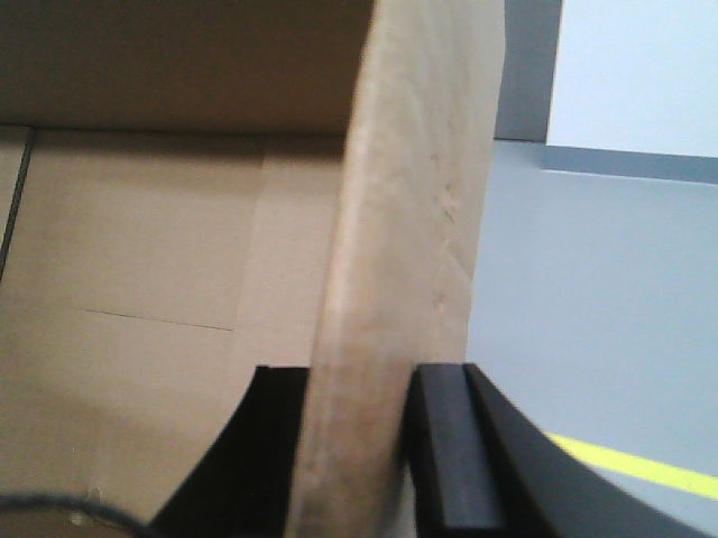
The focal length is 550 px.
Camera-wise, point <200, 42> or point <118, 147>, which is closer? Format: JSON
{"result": "point <200, 42>"}
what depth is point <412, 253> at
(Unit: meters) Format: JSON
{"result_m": 0.114}
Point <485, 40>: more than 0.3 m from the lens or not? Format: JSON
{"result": false}
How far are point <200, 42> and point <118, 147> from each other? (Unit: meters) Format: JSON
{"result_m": 0.166}
